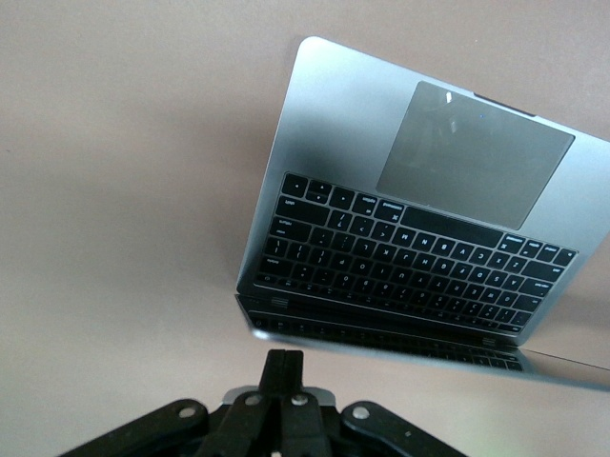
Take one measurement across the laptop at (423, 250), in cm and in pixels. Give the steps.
True size ≈ 21.1 cm
Opposite edges: (396, 352), (466, 90)
Size in pixels = sqrt((466 - 396)^2 + (352 - 90)^2) = 271 px
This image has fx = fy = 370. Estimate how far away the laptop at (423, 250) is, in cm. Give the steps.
Distance = focal length * true size / size in pixels = 370 * 21.1 / 271 = 28.8 cm
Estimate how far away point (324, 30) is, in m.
0.238
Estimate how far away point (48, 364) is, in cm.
34.7
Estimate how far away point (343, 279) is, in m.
0.321
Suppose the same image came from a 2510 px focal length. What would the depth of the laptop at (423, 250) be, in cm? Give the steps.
Distance = focal length * true size / size in pixels = 2510 * 21.1 / 271 = 195.4 cm
